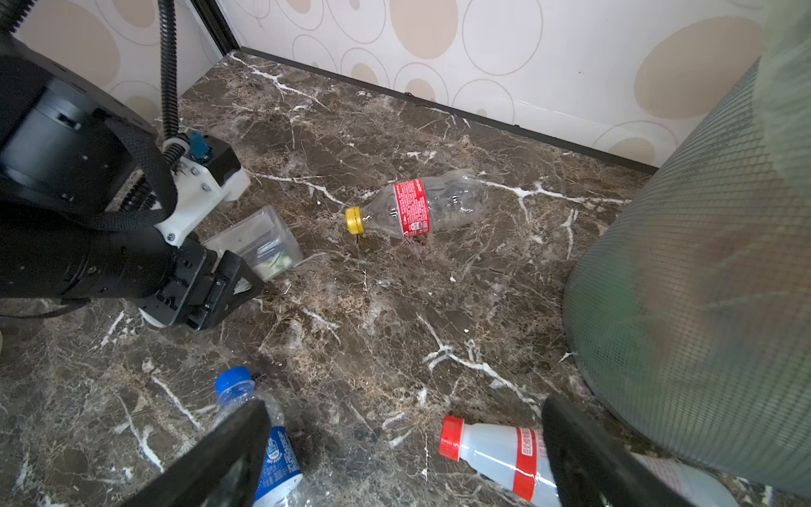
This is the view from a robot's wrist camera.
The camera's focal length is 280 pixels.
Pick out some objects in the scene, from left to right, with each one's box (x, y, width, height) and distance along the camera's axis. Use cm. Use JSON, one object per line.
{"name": "clear plastic cup", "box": [204, 205, 99, 76], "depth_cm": 30.8}
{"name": "clear bottle with blue cap", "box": [215, 367, 88, 140], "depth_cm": 22.4}
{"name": "clear bottle with yellow cap", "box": [346, 169, 138, 69], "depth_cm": 31.0}
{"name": "plastic bottle with red cap", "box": [439, 416, 299, 91], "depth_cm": 22.3}

